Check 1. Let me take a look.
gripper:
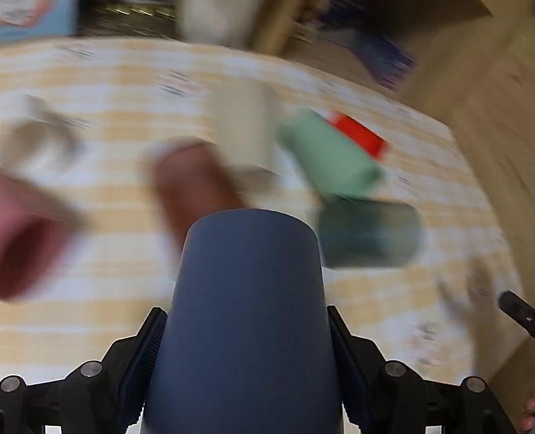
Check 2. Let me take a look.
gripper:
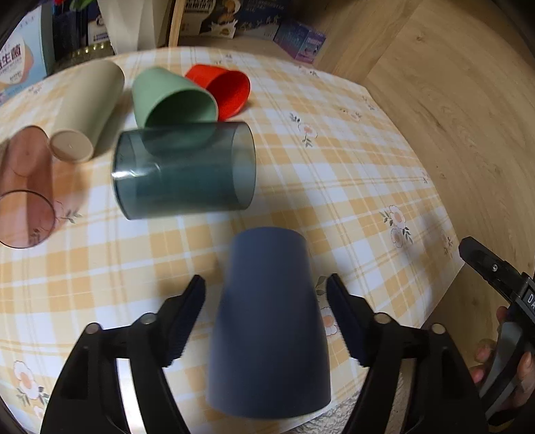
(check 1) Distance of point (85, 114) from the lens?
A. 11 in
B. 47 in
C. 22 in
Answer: A
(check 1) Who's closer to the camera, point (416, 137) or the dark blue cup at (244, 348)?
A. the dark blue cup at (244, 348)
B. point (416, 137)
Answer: A
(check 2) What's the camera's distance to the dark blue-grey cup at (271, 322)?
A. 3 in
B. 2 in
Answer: A
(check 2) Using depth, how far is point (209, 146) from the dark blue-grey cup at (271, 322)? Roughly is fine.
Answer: 4 in
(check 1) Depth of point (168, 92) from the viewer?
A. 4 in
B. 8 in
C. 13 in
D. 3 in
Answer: C
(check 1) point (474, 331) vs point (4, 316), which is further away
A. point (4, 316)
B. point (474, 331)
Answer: B
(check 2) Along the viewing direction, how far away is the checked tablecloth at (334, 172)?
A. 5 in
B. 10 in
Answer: B
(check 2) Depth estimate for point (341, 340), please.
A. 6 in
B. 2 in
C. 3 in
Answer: A
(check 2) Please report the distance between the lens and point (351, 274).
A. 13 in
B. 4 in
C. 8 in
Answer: C
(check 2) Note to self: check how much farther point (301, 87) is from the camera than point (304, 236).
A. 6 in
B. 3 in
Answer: A
